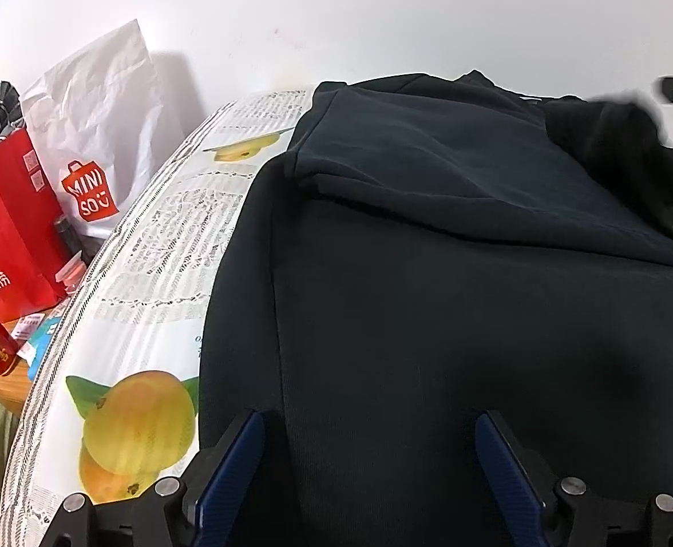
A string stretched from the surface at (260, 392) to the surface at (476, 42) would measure 19.4 inches.
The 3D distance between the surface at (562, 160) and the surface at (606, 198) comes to 2.0 inches.
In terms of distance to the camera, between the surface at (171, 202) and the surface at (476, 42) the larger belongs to the surface at (476, 42).
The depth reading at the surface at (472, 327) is 5.2 inches.
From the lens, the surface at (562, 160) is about 9.0 inches away.
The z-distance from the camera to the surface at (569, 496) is 2.1 inches.
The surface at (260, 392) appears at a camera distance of 4.6 inches.
